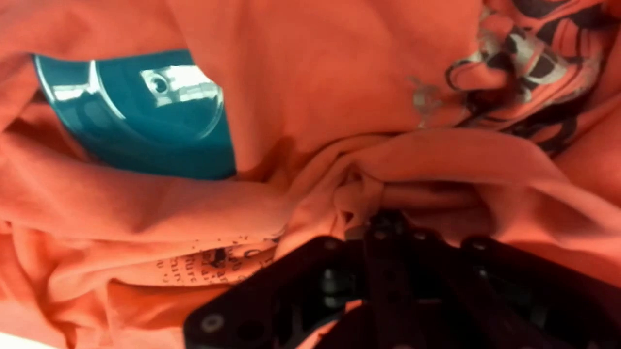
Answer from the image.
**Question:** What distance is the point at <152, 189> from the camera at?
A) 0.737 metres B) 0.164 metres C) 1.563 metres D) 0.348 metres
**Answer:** B

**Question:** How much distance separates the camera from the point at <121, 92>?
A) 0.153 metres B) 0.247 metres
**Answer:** A

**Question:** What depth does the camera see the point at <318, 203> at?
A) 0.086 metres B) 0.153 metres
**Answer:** B

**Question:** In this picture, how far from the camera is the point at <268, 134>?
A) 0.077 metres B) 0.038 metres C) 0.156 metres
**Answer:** C

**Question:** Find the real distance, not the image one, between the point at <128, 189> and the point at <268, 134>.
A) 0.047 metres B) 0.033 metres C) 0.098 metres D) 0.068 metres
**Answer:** D

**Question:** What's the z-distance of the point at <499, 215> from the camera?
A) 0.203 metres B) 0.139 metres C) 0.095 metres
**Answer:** B

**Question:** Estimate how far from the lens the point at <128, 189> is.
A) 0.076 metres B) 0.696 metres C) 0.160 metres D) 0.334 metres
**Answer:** C

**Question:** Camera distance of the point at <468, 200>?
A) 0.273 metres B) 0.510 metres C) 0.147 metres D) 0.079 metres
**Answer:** C

